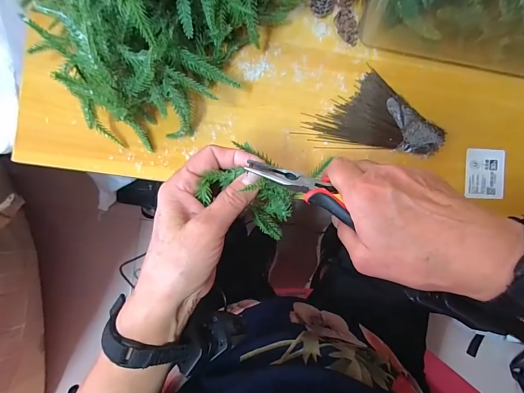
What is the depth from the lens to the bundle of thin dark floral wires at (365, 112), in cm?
34.5
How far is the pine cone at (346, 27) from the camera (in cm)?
33.6
